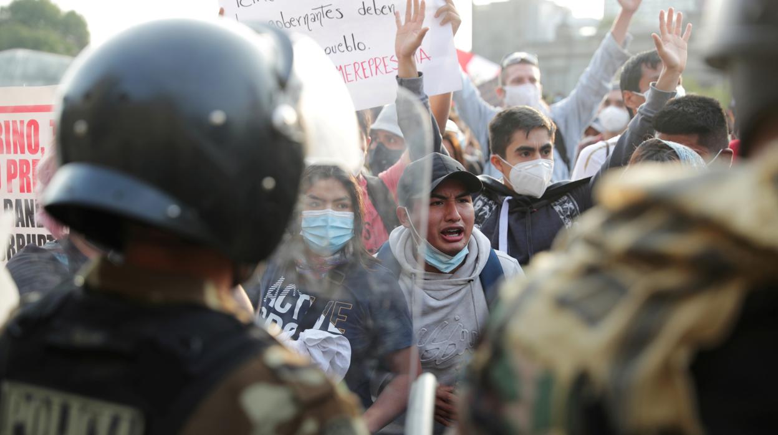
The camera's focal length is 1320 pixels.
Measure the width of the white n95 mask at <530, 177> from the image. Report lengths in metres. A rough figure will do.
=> 0.1
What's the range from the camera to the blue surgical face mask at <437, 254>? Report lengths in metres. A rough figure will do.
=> 2.7
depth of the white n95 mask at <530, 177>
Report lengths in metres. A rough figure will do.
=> 3.1
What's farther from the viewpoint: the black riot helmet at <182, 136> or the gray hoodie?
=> gray hoodie
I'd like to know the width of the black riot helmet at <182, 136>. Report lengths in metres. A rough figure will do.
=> 0.3
